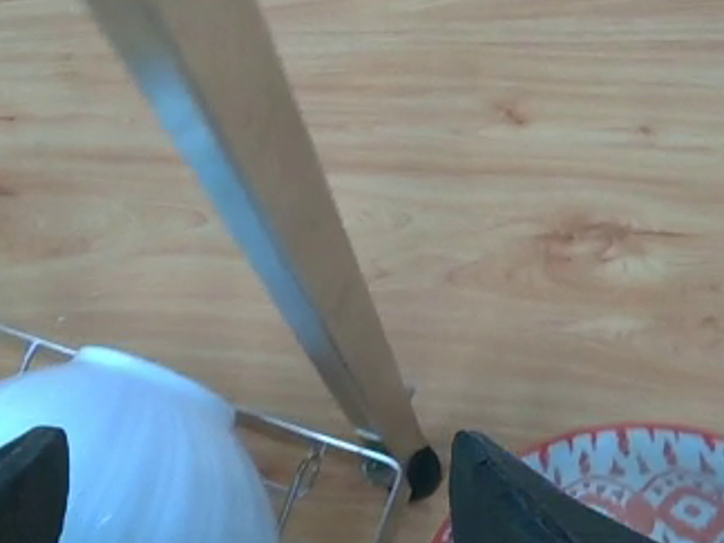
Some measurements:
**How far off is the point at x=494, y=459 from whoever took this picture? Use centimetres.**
12.8 cm, roughly.

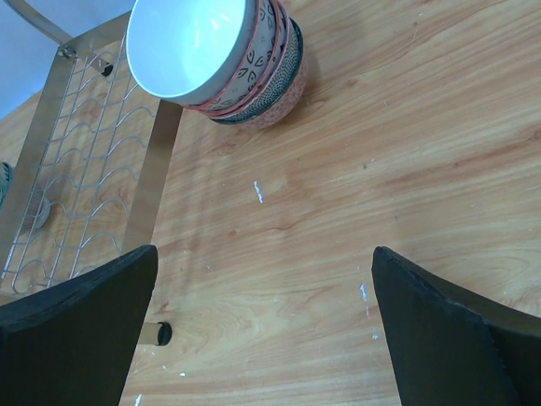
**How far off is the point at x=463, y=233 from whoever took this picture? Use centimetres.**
25.0 cm, roughly.

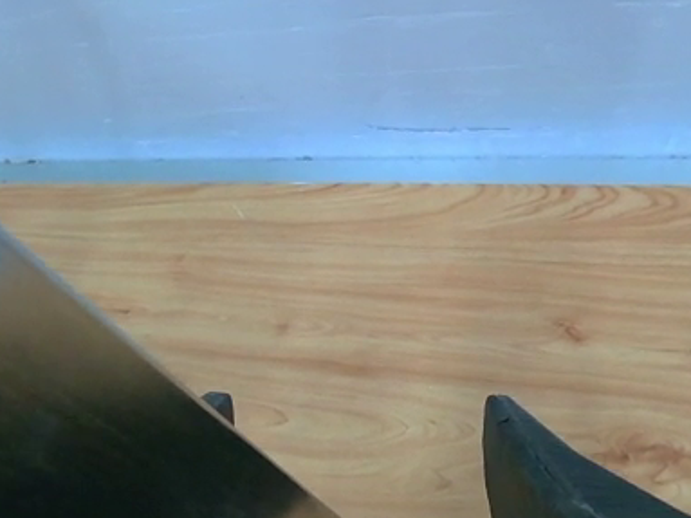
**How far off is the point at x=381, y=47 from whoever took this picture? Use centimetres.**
37.2 cm, roughly.

